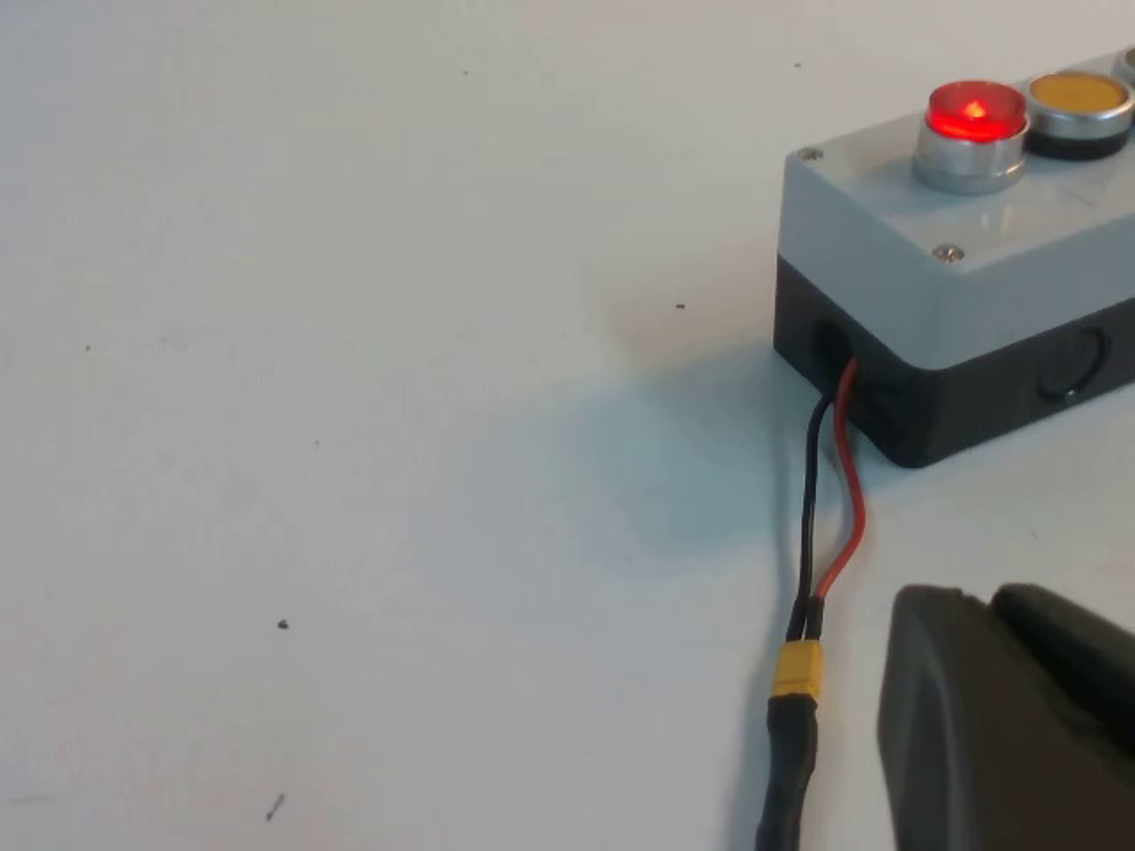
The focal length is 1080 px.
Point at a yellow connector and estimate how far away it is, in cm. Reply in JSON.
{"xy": [795, 672], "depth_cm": 24.4}
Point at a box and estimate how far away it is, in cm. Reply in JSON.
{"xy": [994, 268], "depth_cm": 25.0}
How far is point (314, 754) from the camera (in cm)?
24.9
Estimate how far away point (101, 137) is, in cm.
51.3
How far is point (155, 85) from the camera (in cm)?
55.4
